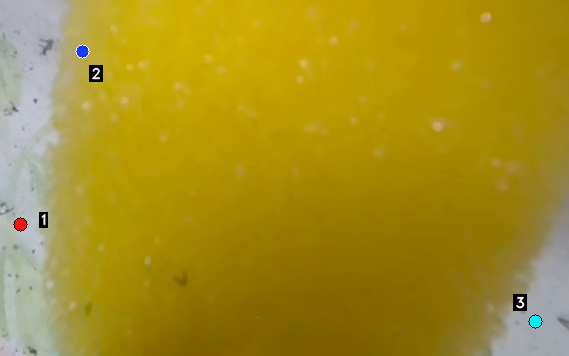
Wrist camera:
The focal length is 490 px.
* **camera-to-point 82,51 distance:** 155mm
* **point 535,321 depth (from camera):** 169mm
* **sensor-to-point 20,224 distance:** 173mm
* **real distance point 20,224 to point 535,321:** 176mm
